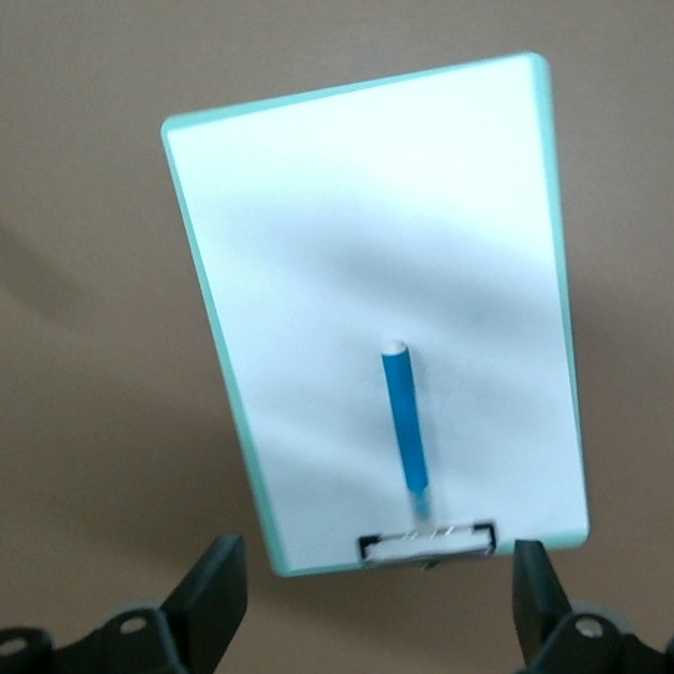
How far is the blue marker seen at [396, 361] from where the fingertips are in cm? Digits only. 19.4
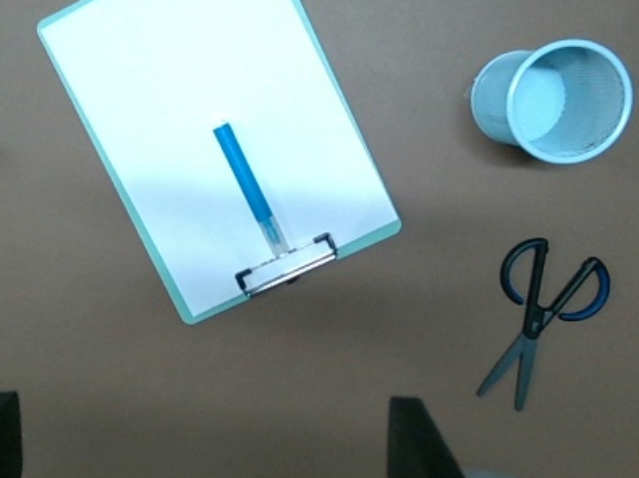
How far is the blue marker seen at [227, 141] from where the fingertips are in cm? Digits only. 40.3
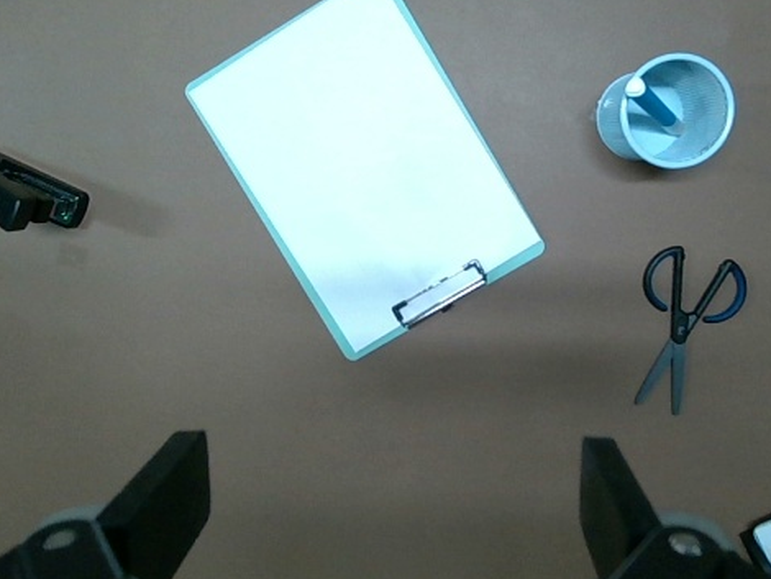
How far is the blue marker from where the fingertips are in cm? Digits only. 38.4
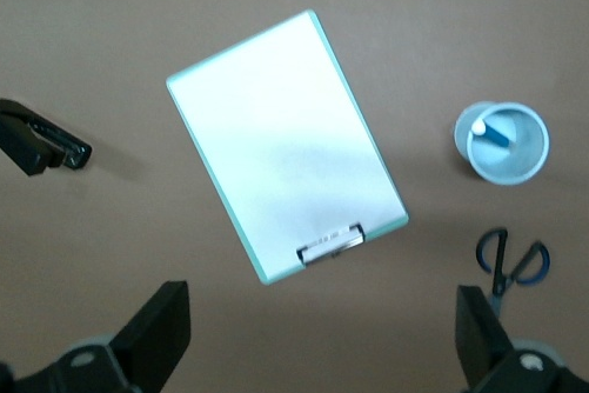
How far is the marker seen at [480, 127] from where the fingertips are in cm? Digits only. 35.0
